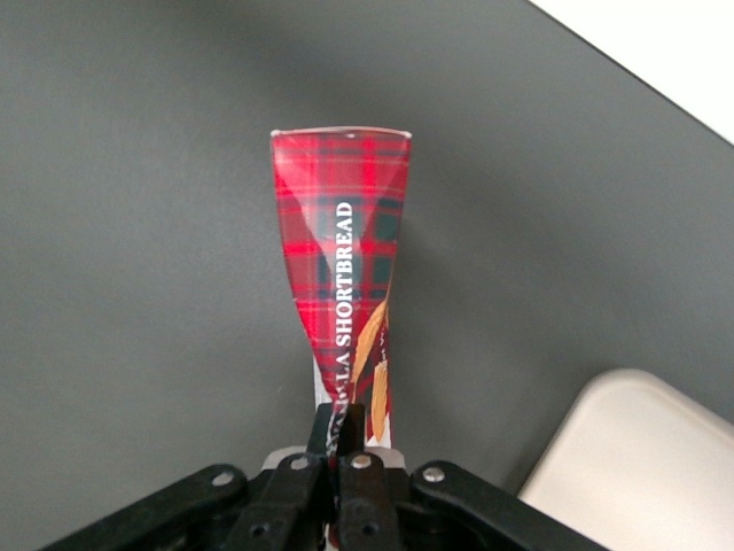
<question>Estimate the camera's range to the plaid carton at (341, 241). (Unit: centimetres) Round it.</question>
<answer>13 centimetres</answer>
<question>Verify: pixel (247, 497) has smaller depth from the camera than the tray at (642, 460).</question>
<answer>yes</answer>
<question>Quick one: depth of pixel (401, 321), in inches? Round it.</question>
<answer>11 inches</answer>
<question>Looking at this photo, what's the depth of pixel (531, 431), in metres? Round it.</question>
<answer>0.28 metres</answer>
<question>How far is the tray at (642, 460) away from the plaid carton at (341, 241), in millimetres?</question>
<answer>270 millimetres</answer>
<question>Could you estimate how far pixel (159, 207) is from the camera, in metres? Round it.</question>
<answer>0.27 metres</answer>
